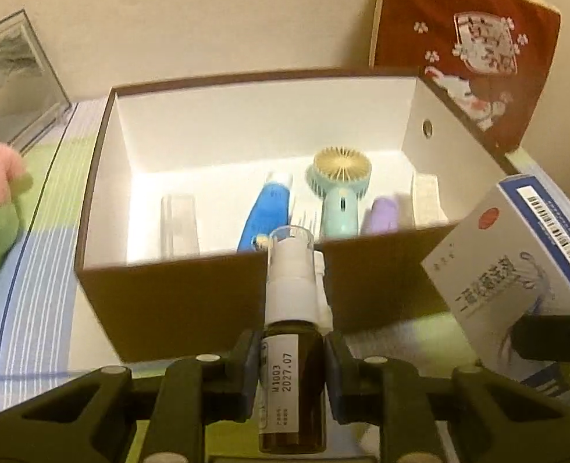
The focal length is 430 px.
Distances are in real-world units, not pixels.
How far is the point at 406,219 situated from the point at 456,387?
14.96 inches

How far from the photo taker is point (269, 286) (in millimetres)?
166

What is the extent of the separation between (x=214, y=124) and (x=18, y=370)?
32.0 centimetres

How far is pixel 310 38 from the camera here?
648mm

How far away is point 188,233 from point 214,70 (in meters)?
0.349

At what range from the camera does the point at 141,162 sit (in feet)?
1.559

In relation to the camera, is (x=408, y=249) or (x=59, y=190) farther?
(x=59, y=190)

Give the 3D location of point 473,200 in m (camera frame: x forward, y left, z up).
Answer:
(0.402, -0.186, 0.031)

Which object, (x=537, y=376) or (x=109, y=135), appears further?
(x=109, y=135)

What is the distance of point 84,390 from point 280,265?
98 millimetres

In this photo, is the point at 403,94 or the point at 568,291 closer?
the point at 568,291

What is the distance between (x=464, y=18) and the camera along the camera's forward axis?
450 mm

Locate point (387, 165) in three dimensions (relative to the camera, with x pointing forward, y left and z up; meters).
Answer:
(0.519, -0.125, 0.081)

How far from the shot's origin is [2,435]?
0.059 m

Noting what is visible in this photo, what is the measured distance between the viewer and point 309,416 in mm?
127

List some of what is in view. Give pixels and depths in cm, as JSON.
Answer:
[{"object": "brown storage box", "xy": [200, 297], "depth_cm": 27.3}, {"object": "carton", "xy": [509, 268], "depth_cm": 17.1}, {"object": "blue tube", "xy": [267, 212], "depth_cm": 41.9}, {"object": "brown spray bottle", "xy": [292, 378], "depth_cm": 13.3}, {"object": "small handheld fan", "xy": [340, 192], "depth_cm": 43.3}]

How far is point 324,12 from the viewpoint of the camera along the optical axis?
0.621m

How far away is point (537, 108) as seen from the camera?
85.2cm
